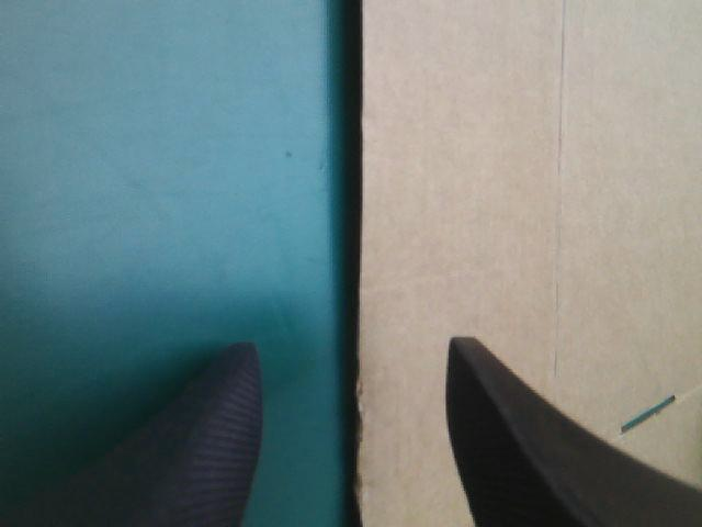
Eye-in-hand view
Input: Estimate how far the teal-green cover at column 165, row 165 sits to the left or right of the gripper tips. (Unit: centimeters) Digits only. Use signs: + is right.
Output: -3.8
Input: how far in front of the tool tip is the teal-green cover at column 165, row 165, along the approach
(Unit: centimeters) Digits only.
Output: 0.6
